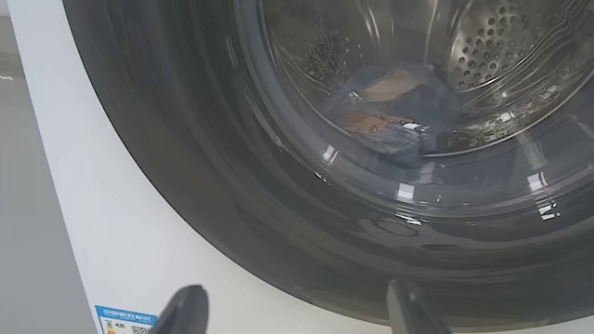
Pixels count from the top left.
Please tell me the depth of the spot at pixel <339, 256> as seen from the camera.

Around 34 cm

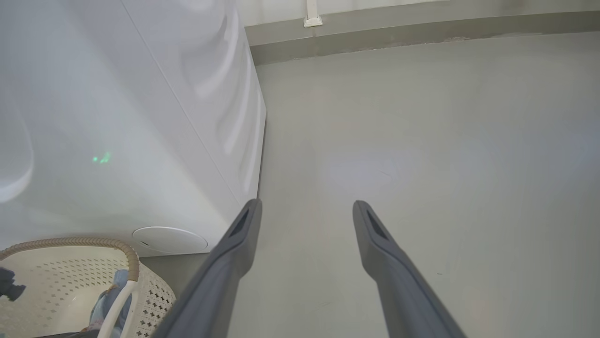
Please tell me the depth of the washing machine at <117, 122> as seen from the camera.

Around 18 cm

